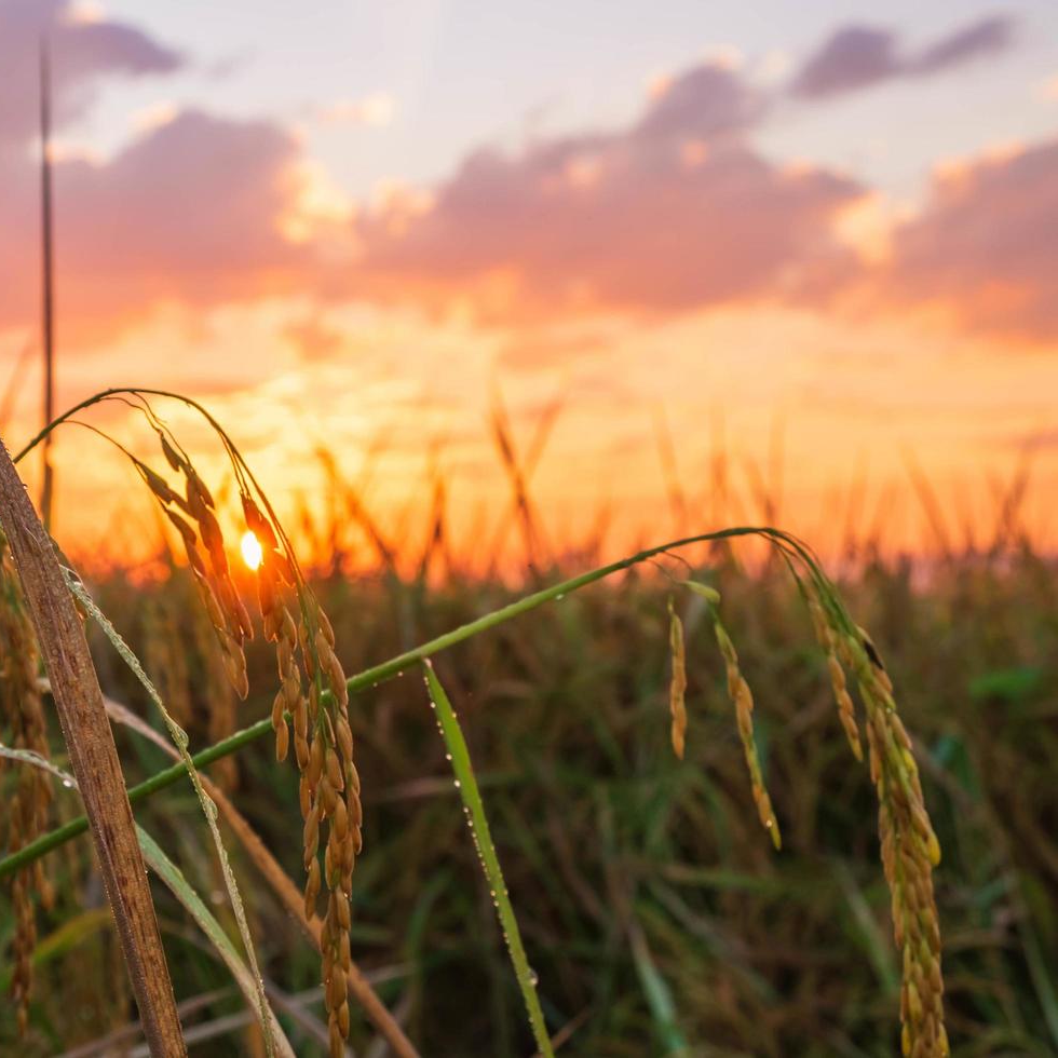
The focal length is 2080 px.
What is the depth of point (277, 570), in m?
0.539
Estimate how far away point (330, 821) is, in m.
0.526
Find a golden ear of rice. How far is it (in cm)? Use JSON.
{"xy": [747, 732], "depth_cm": 61.6}
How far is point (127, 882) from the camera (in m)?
0.529
